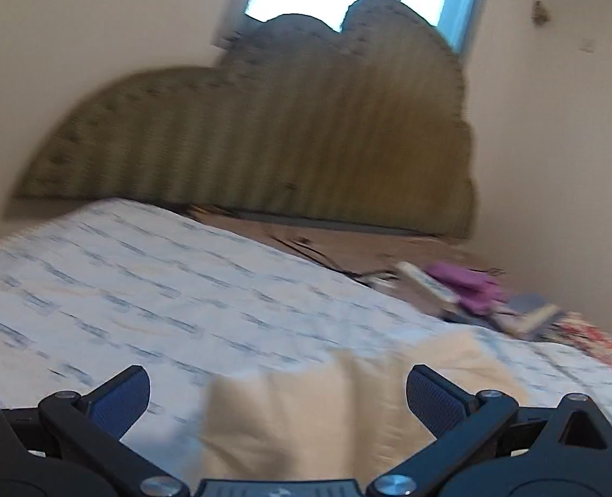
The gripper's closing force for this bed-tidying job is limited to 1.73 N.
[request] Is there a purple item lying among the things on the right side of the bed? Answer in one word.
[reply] Yes
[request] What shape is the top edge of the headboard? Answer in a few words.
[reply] Curved and scalloped, like a cloud
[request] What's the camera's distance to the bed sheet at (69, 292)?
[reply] 36.1 cm
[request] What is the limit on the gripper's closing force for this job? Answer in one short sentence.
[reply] The closing force is limited to 1.73 N.
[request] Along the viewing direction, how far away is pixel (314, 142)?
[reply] 108.4 cm
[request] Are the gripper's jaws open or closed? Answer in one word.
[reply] Open
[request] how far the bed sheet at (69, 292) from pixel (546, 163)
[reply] 224.7 cm
